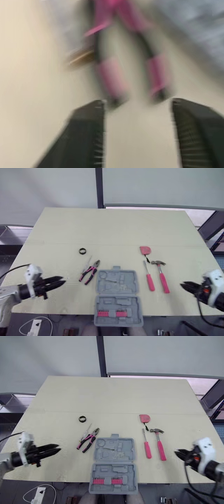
depth from camera for the pink-and-black pliers at (100, 14)
[centimetres]
21.8 cm
Tell me the distance from the viewpoint to the surface at (134, 65). [centimetres]
20.4 cm
what depth is the surface at (197, 14) at
[centimetres]
23.4 cm
closer one? the surface at (179, 38) / the surface at (57, 74)
the surface at (57, 74)
I need to know: is the surface at (194, 49) nearer the camera than the surface at (206, 155) is? (Y/N)
N
what depth is the surface at (46, 55) at
[centimetres]
19.6 cm
